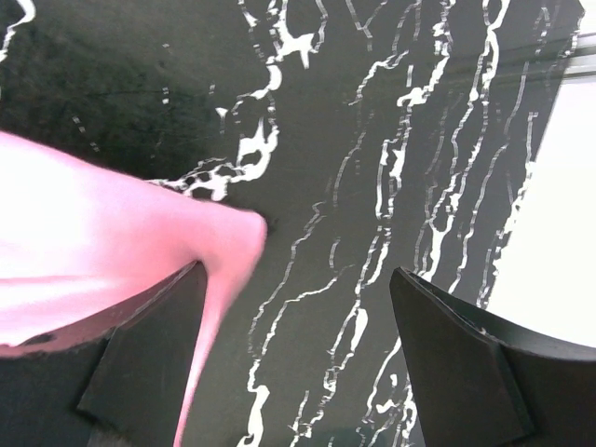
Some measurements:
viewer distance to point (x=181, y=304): 4.6 inches.
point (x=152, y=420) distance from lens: 3.8 inches.
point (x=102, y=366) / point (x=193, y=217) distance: 3.1 inches.
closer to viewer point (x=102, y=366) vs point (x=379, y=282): Point (x=102, y=366).
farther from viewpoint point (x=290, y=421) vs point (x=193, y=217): Point (x=290, y=421).
